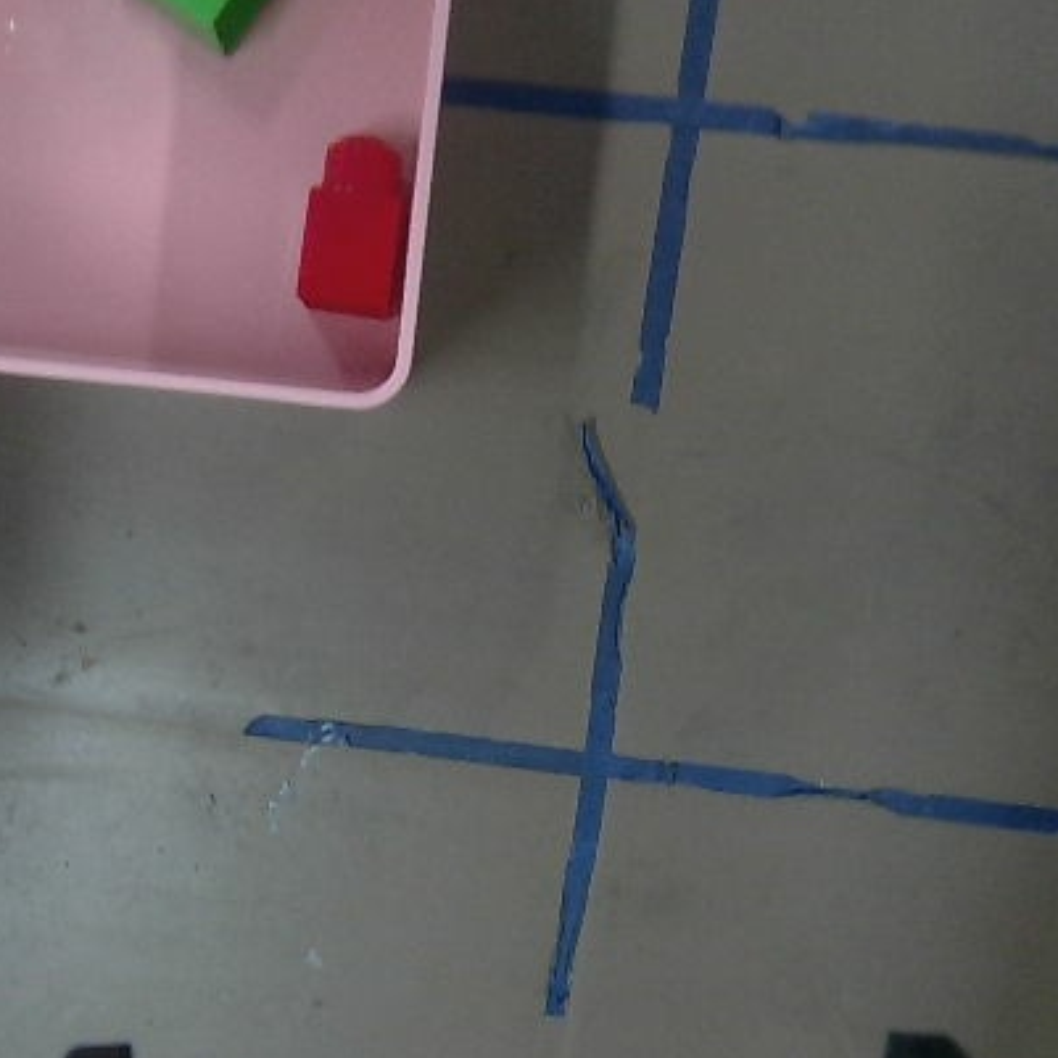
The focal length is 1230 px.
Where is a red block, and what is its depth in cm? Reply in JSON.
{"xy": [357, 215], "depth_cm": 40.9}
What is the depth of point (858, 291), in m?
0.43
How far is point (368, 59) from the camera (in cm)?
43.2
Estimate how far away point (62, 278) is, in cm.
44.8
